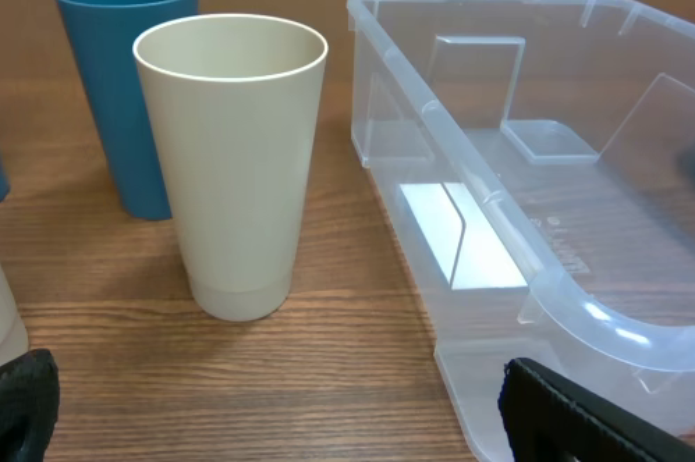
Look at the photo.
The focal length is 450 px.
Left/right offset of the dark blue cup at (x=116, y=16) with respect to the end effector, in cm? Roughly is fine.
For the dark blue cup at (x=116, y=16): 10 cm to the left.
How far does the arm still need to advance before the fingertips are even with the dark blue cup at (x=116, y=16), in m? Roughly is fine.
0.21 m more.
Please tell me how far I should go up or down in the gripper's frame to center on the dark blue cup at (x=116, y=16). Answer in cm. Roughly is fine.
The gripper's vertical error to the dark blue cup at (x=116, y=16), expressed in its own frame, is 6 cm up.
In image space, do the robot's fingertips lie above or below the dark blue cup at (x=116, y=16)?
In the image, the robot's fingertips are below the dark blue cup at (x=116, y=16).
